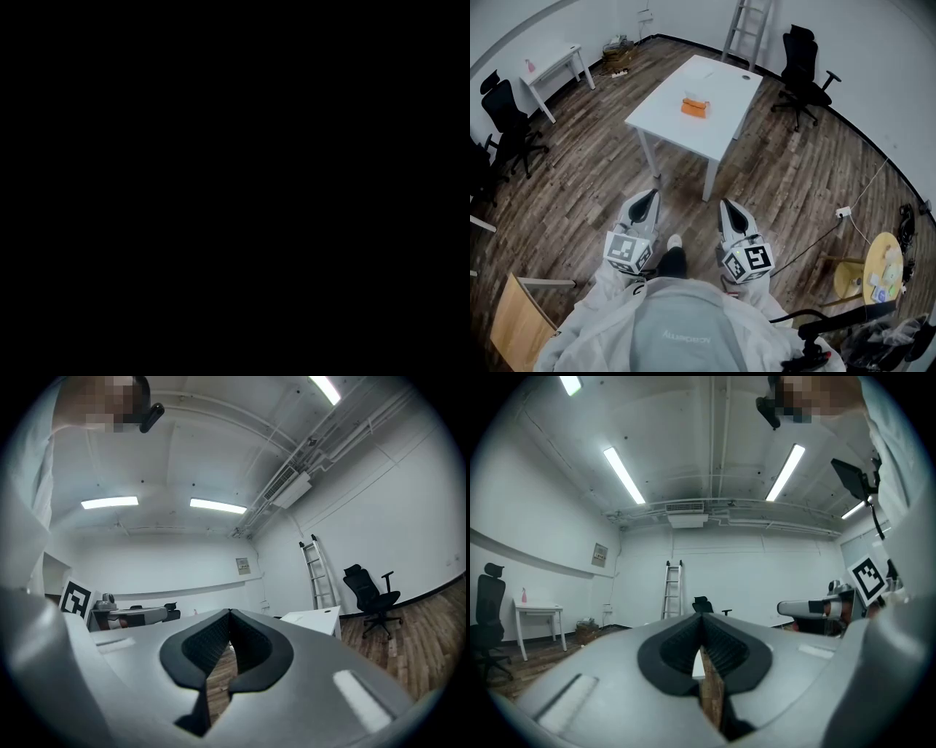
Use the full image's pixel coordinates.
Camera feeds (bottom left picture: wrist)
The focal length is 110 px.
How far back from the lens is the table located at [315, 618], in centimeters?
72.8 cm
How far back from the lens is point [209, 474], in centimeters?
177.3 cm
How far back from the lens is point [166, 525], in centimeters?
232.8 cm
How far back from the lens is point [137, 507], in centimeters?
184.3 cm
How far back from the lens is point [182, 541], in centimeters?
278.5 cm
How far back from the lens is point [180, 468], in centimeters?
148.6 cm
